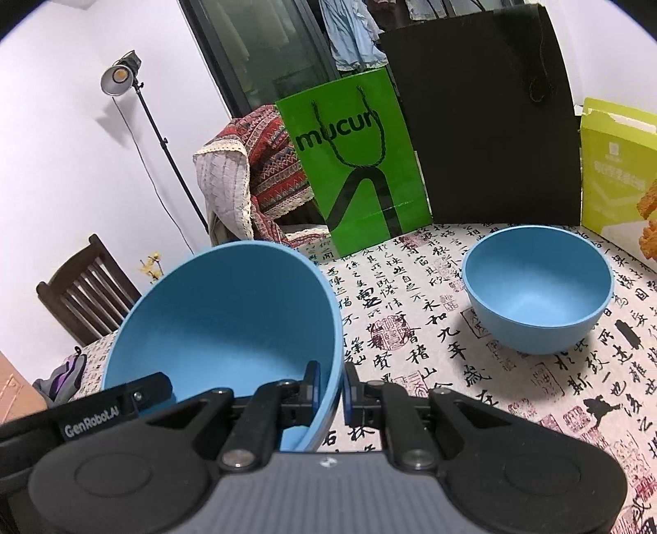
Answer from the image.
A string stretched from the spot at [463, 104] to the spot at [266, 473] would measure 47.0 cm.
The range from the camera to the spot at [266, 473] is 5.2 cm.
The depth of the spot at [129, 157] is 139.4 cm.
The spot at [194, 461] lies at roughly 5.1 cm from the camera.
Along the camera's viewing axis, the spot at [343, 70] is 198.3 cm out.
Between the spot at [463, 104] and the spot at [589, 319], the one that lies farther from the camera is the spot at [463, 104].
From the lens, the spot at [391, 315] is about 36.9 cm away.
